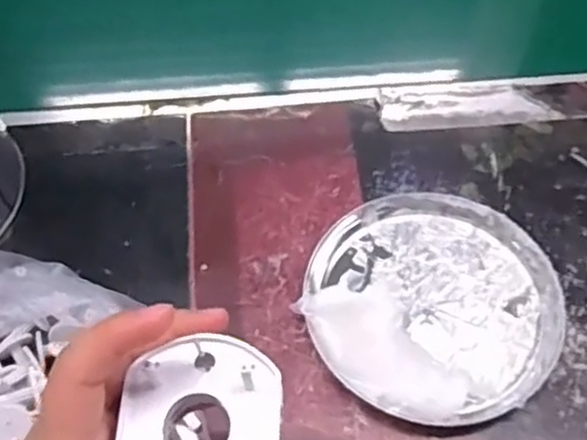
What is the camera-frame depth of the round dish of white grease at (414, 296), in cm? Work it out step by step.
Edge pixels: (296, 308), (566, 308)
Real size across the view ≈ 14.0 cm
Size in pixels = 566 − 296 = 270 px
Focal length ≈ 710 px
Distance from the camera = focal length × real size / size in pixels = 710 × 14.0 / 270 = 36.8 cm
